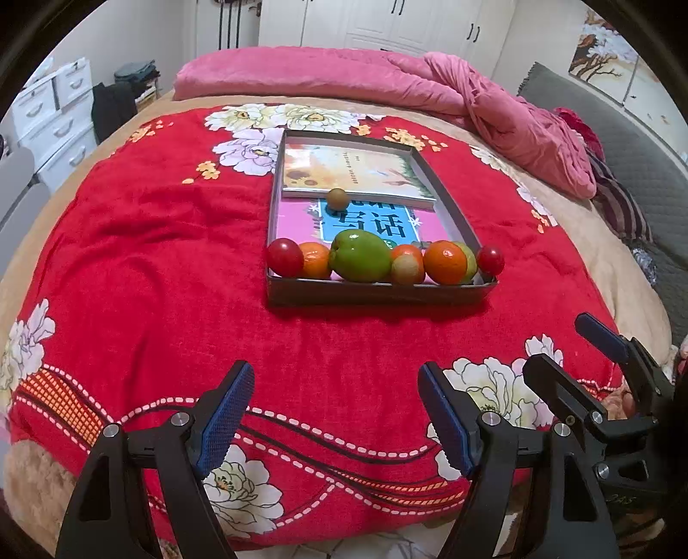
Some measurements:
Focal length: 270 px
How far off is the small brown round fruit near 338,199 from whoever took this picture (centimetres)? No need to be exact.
28 centimetres
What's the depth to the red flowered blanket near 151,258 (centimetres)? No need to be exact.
22 centimetres
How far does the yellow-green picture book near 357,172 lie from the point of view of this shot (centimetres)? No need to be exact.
34 centimetres
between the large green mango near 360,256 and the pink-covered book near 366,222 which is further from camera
the pink-covered book
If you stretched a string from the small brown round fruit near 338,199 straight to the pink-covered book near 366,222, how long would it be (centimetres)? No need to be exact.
4 centimetres
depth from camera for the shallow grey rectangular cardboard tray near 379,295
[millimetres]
223 millimetres
